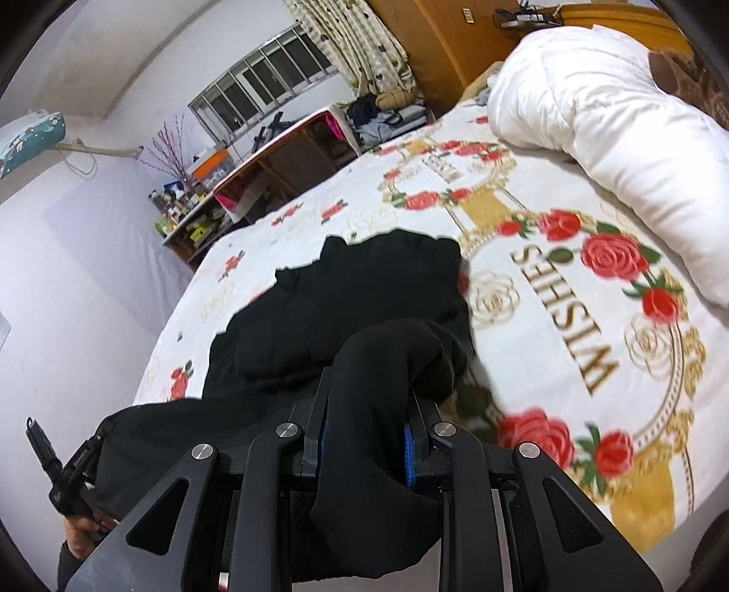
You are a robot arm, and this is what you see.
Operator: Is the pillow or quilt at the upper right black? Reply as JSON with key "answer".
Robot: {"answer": "no"}
Operator: please estimate depth for the rose-patterned bedspread at pixel (570, 364)
Answer in centimetres. Leave out the unit.
Robot: 25.6
Operator: Give me the direct distance from the surface at (141, 317) to the surface at (521, 454). Answer in centimetres. Leave out the unit.
Robot: 192.9
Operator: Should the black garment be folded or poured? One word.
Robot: Folded
Operator: Less than 35 centimetres between the lens and the surface at (531, 421)? Return a boolean.
Robot: True
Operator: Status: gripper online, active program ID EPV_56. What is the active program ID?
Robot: It is EPV_56.
Operator: Work out how far the rose-patterned bedspread at pixel (570, 364) is from the surface at (554, 409). Answer in centimetres. Leave out the unit.
Robot: 5.8
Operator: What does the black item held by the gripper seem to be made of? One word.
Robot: Fabric
